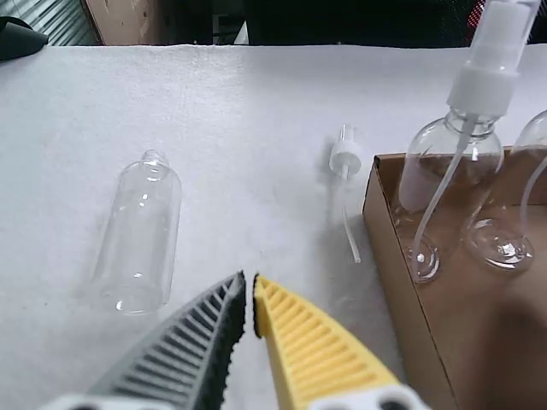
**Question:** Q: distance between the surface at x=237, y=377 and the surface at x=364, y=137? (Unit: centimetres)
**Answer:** 21.4 centimetres.

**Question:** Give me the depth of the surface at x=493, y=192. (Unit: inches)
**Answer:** 10.0 inches.

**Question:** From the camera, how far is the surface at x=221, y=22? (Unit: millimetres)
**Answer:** 1543 millimetres.

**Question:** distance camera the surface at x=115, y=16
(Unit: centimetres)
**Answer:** 104.2 centimetres.

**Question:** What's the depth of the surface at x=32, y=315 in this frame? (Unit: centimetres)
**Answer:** 21.9 centimetres.

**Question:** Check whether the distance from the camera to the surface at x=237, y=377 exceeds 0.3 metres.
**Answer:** No.

